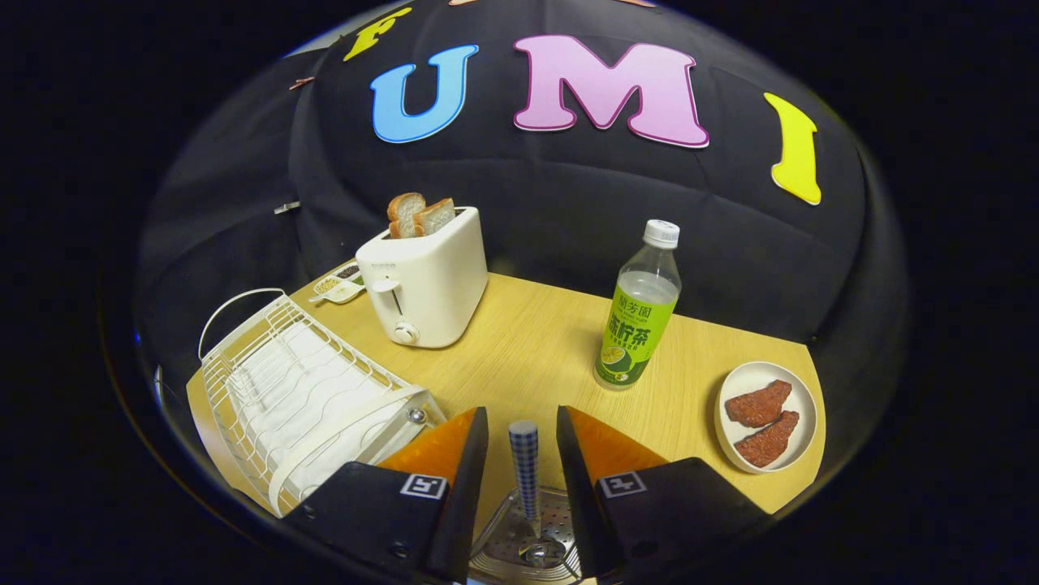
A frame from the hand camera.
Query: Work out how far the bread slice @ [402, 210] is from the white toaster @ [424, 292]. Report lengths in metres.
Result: approximately 0.145 metres
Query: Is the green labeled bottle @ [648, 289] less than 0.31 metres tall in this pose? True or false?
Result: true
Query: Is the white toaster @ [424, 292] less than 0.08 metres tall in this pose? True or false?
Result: false
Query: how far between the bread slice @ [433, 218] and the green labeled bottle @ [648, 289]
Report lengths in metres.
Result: approximately 0.276 metres
